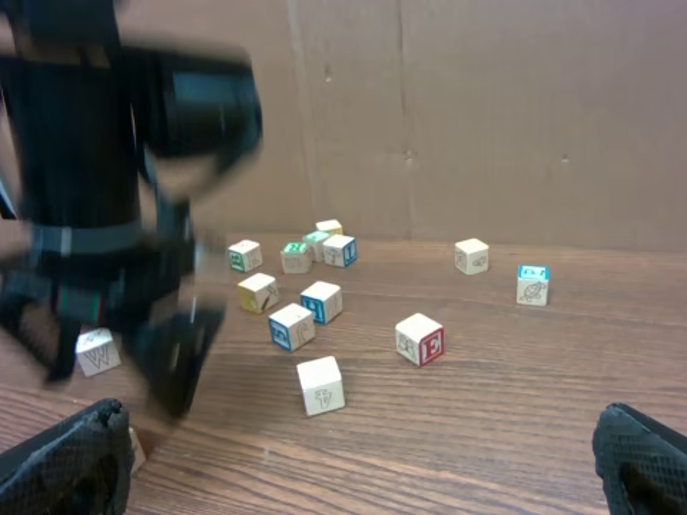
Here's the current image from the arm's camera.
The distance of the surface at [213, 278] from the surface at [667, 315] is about 51.0 cm.
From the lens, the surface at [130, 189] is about 26.9 cm away.
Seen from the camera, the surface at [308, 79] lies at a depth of 61.3 cm.
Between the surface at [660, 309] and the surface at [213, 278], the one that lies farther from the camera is the surface at [213, 278].
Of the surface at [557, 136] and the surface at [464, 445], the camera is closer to the surface at [464, 445].
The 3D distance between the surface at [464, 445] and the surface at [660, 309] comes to 26.7 cm.
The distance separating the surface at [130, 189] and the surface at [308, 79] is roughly 40.3 cm.
